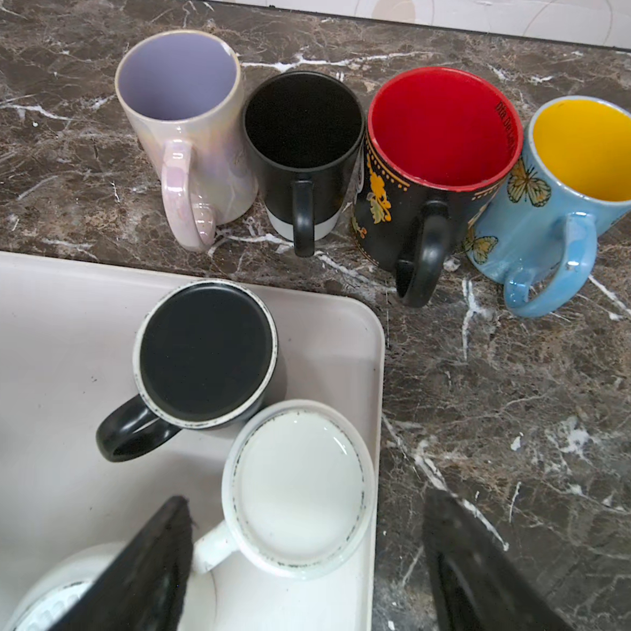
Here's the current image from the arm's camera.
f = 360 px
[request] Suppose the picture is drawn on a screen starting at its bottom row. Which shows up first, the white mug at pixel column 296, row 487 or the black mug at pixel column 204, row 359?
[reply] The white mug
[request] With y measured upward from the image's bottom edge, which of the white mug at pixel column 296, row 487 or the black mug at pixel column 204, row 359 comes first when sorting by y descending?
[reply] The black mug
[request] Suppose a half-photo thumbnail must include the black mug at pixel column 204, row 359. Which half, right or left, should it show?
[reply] Left
